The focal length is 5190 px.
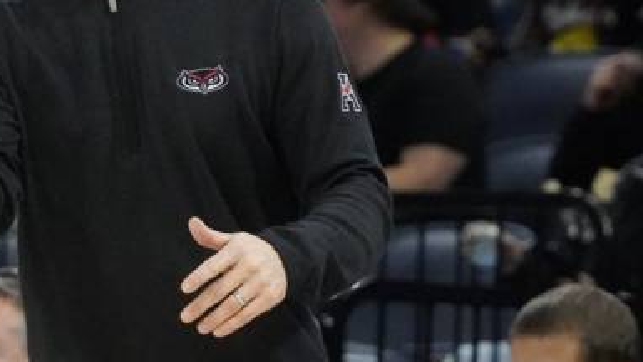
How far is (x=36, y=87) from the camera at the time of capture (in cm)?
680

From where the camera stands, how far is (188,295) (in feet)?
21.7

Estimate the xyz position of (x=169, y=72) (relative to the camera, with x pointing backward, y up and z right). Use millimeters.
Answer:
(-6727, 140, -197)

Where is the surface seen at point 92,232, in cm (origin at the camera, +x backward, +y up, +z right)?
(-666, -7, -29)

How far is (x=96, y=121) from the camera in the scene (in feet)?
22.1

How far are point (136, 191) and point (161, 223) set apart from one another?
5cm

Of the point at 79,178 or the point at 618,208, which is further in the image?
the point at 618,208

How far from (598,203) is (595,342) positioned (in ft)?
6.35

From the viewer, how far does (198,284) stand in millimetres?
6153

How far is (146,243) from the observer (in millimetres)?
6632

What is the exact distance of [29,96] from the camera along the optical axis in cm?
680

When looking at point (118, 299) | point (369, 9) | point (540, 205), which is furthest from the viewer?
point (369, 9)

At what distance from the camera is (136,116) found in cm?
671

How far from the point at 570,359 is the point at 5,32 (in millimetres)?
3933

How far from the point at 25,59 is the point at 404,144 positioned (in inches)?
294

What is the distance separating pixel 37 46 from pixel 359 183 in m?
0.48

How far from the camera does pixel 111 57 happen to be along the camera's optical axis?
679 cm

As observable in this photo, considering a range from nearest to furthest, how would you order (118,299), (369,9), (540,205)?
(118,299) → (540,205) → (369,9)

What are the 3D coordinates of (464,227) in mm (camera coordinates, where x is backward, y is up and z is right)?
(-12640, -112, 349)

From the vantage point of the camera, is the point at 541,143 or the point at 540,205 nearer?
the point at 540,205

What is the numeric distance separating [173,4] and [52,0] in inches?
7.2

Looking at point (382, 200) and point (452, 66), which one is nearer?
point (382, 200)

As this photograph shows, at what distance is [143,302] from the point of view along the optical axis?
6.64 meters
